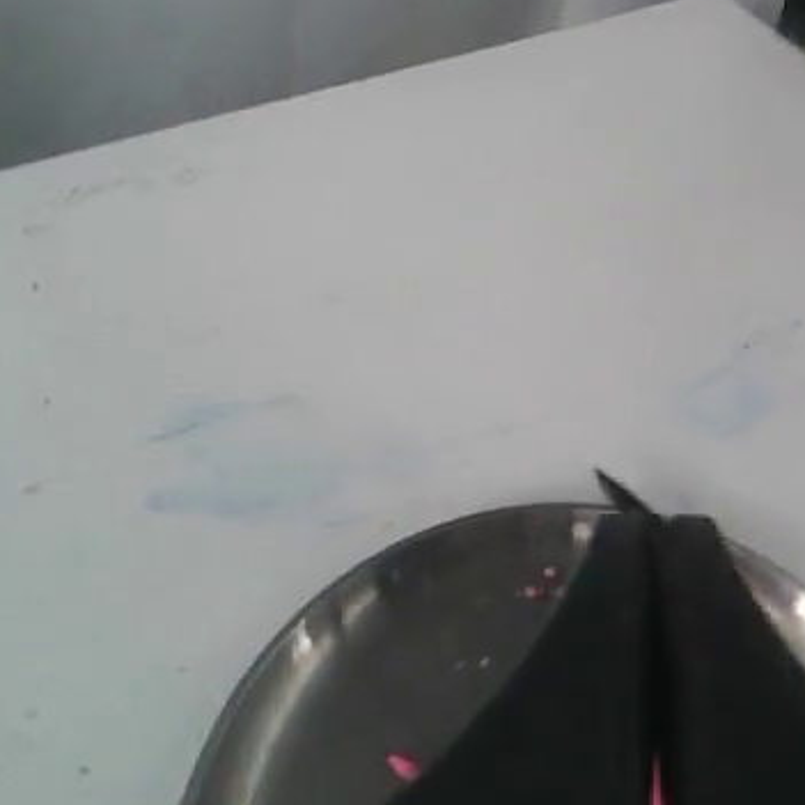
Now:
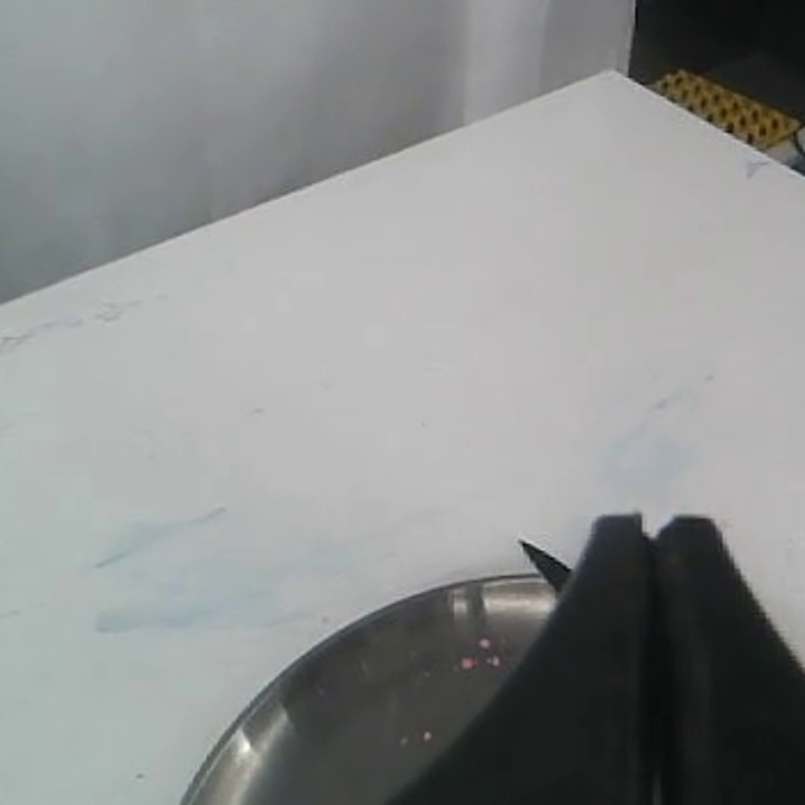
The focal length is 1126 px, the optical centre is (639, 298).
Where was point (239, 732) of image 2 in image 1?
[297, 631]
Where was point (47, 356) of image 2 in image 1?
[114, 212]
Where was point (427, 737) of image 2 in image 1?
[484, 663]
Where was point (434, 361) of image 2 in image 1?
[514, 271]
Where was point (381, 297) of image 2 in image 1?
[463, 197]
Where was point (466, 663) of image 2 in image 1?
[529, 592]
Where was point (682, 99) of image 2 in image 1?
hidden
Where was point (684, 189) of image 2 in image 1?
[782, 126]
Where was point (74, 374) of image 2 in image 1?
[142, 235]
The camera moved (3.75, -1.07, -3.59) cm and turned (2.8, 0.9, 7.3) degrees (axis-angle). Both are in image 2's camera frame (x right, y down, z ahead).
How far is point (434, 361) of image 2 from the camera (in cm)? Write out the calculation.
Same point in image 1: (514, 271)
Lens distortion: small
Without the rotation = (514, 271) rotated by (-2.8, -0.9, -7.3) degrees = (497, 343)
Shift in x = 497 - 434 = 63 px
Pixels from centre = 497 - 639 = -142 px
Depth = (focal length * move right - pixels from centre * move ahead) / shift = (1126 * 3.75 - (-142) * (-3.59)) / 63 = (4222.5 - 509.78) / 63 = 3712.72 / 63 = 58.9 cm
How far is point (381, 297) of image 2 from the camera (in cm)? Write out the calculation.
Same point in image 1: (463, 197)
Lens distortion: small
Without the rotation = (463, 197) rotated by (-2.8, -0.9, -7.3) degrees = (437, 276)
Shift in x = 437 - 381 = 56 px
Pixels from centre = 437 - 639 = -202 px
Depth = (focal length * move right - pixels from centre * move ahead) / shift = (1126 * 3.75 - (-202) * (-3.59)) / 56 = (4222.5 - 725.18) / 56 = 3497.32 / 56 = 62.5 cm
